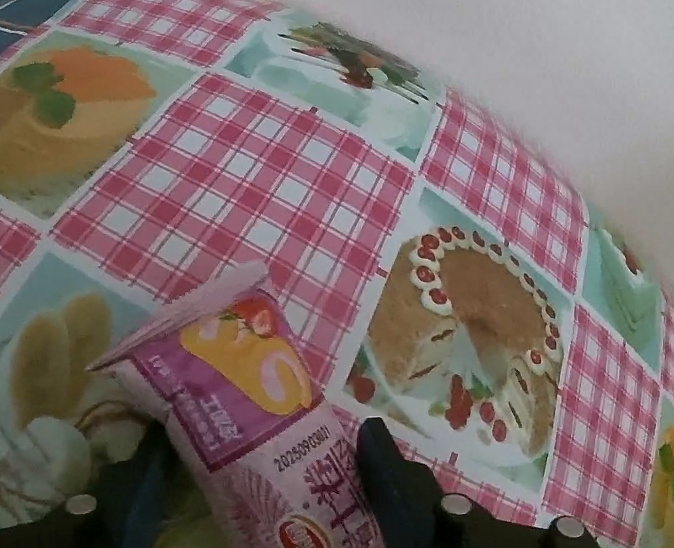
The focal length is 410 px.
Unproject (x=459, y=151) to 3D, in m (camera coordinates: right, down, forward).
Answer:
(0.071, -0.069, 0.218)

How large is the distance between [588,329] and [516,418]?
3.46 inches

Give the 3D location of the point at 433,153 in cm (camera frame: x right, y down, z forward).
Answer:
(5.3, -6.5, 21.0)

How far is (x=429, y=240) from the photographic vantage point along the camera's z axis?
0.613ft

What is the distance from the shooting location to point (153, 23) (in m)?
0.19

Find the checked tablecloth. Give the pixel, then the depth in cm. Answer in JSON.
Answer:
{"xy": [240, 185], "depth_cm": 16.6}

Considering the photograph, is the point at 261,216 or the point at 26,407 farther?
the point at 261,216

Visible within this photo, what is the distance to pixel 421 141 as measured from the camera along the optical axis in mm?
210

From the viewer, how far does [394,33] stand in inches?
10.38

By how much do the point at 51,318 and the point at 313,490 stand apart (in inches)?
4.03

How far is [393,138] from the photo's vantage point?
20.4cm

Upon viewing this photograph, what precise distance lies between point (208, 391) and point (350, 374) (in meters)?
0.07

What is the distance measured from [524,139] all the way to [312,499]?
0.28m

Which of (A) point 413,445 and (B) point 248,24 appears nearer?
(A) point 413,445

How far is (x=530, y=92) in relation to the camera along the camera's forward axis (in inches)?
10.10

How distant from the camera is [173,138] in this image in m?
0.17

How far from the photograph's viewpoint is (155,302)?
0.13 metres

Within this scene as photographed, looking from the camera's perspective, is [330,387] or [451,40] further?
[451,40]

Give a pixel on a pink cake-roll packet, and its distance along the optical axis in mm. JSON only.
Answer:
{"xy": [259, 418], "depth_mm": 91}
